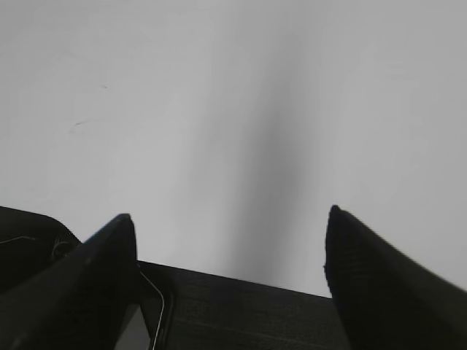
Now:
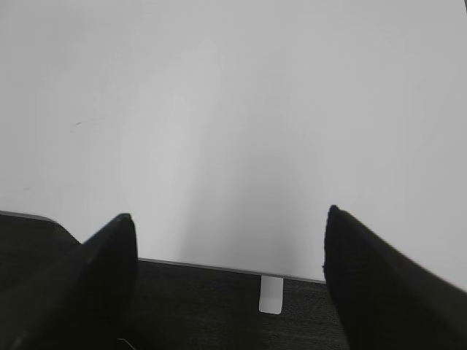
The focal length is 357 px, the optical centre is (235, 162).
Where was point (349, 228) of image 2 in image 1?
on the gripper
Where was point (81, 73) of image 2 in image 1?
[86, 64]
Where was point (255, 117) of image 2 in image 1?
[259, 125]
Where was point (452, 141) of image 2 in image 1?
[453, 166]
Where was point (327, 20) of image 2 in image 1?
[352, 12]
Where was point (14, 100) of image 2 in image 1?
[21, 91]
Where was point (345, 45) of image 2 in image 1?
[366, 45]
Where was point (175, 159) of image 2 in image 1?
[176, 166]
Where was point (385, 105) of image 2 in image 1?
[394, 121]
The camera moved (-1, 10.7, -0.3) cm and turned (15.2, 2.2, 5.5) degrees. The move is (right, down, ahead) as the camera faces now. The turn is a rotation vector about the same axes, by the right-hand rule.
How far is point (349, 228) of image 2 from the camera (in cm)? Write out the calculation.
In image 1: it moves with the camera, so can't triangulate
Depth ~ 10.3 cm
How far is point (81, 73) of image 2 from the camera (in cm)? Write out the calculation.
In image 1: (86, 64)
Lens distortion: small
Without the rotation = (86, 64) rotated by (-15.2, -2.2, -5.5) degrees = (70, 175)
Shift in y = 175 - 73 = 102 px
Pixels from centre = 175 - 162 = 13 px
Depth = (focal length * move down - pixels from centre * move ahead) / shift = (357 * 10.7 - 13 * (-0.3)) / 102 = (3819.9 - (-3.9)) / 102 = 3823.8 / 102 = 37.5 cm
